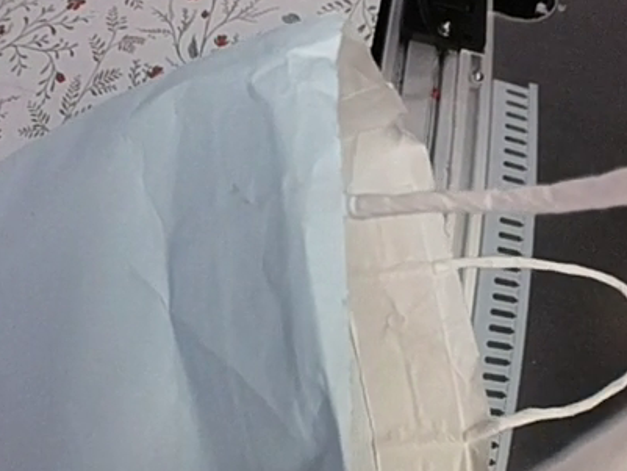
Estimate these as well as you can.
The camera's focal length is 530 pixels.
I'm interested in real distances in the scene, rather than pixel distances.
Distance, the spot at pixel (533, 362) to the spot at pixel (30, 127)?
15.9 inches.

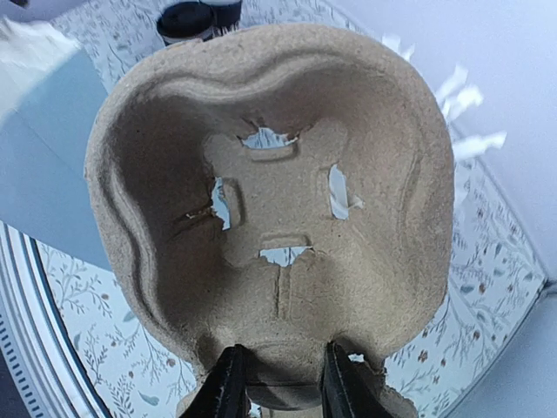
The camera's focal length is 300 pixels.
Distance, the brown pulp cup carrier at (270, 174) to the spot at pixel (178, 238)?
1.6 inches.

